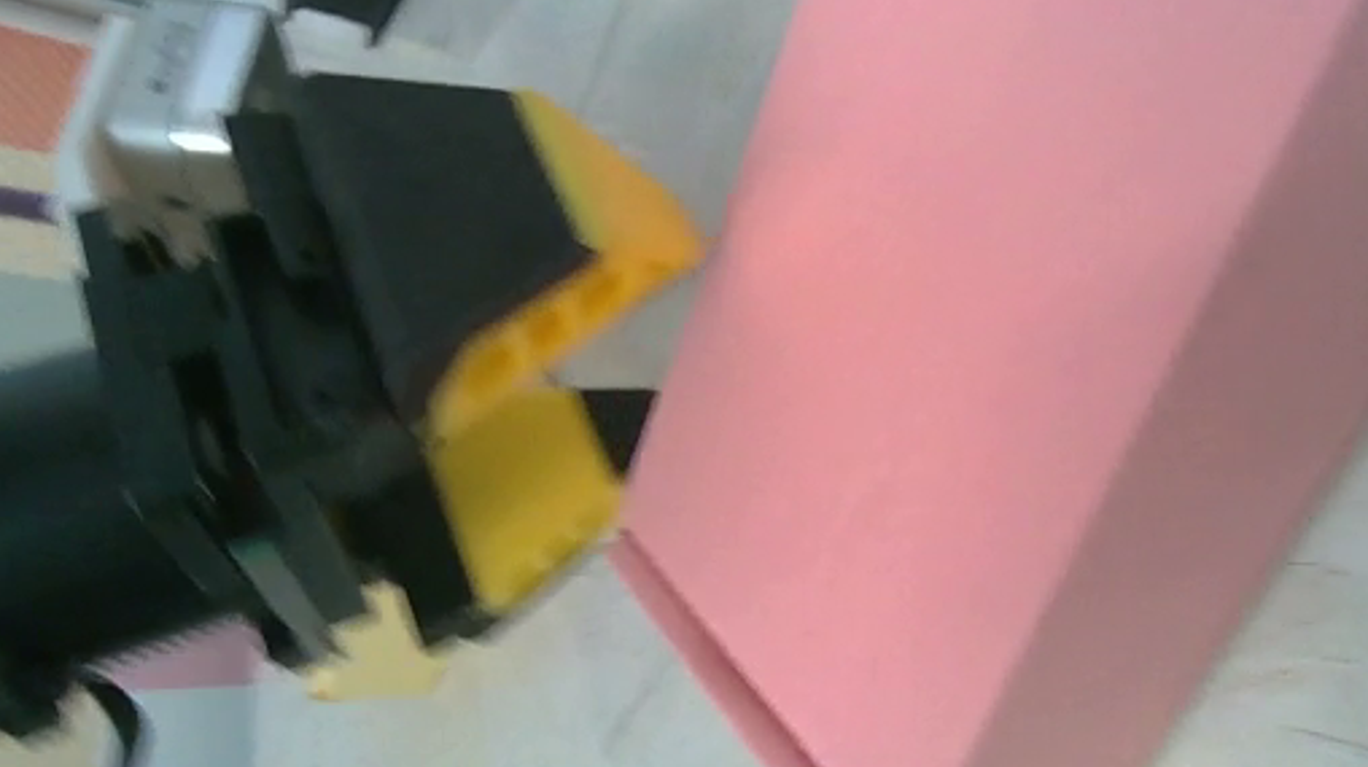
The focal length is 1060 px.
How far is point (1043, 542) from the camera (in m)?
0.137
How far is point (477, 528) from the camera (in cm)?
23.7
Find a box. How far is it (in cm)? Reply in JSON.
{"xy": [1153, 122], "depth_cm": 12.8}
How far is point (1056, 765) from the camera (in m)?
0.156
